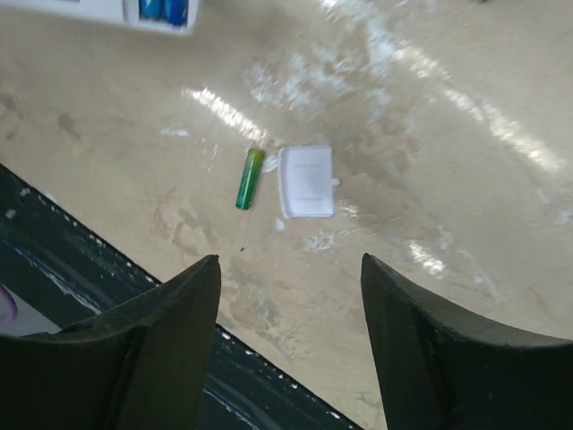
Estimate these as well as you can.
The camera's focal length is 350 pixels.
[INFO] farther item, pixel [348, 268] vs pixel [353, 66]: pixel [348, 268]
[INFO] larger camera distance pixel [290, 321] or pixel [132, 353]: pixel [290, 321]
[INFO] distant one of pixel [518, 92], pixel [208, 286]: pixel [518, 92]
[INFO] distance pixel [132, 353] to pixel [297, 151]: 18.5 cm
